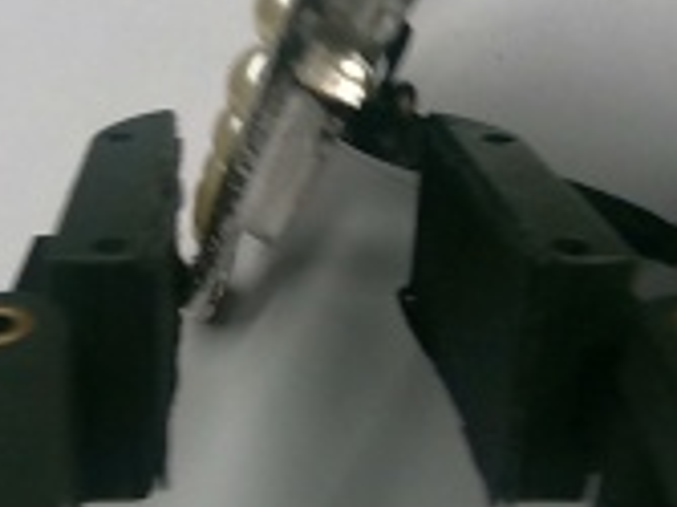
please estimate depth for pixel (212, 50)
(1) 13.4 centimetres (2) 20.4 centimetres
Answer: (2) 20.4 centimetres
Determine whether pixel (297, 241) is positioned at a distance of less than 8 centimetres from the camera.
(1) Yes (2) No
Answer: (2) No
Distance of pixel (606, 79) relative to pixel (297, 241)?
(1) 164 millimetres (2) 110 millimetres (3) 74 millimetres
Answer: (3) 74 millimetres
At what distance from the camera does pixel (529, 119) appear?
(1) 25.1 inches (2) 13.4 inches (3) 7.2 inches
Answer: (3) 7.2 inches
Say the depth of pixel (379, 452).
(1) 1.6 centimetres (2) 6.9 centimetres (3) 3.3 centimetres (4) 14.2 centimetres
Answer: (4) 14.2 centimetres
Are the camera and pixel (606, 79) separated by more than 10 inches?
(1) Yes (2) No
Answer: (2) No
